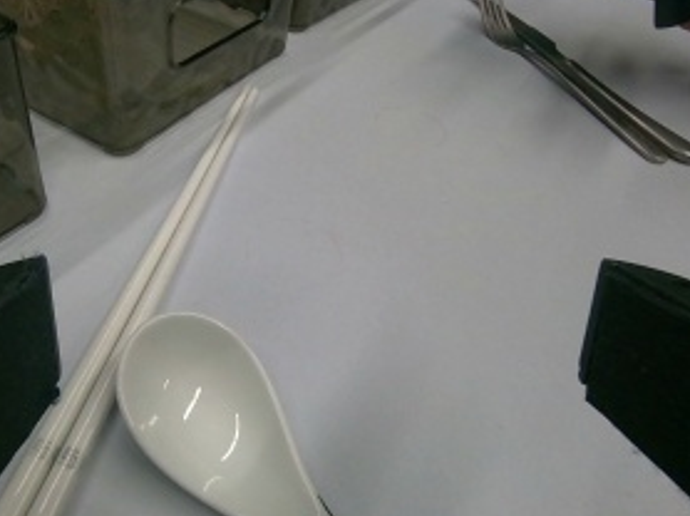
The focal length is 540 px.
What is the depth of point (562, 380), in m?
0.19
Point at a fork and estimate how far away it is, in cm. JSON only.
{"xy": [500, 31], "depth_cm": 38.5}
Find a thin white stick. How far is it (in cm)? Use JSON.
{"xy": [40, 455], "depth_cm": 15.4}
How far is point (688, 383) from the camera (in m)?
0.07
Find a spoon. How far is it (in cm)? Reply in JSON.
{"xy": [199, 408], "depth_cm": 16.2}
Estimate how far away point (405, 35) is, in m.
0.38
